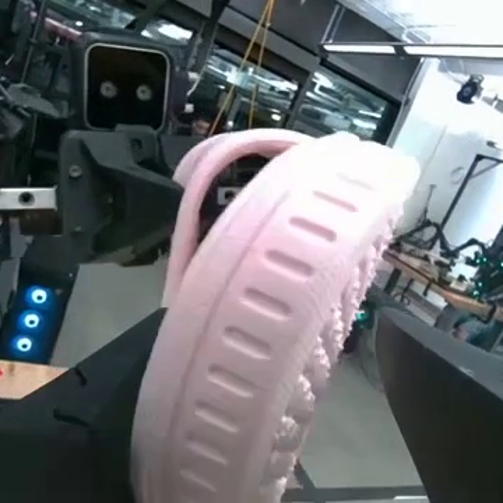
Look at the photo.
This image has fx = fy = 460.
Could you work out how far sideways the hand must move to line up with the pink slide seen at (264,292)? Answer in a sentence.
The sideways correction needed to align the end effector with the pink slide seen at (264,292) is 0.8cm to the left.

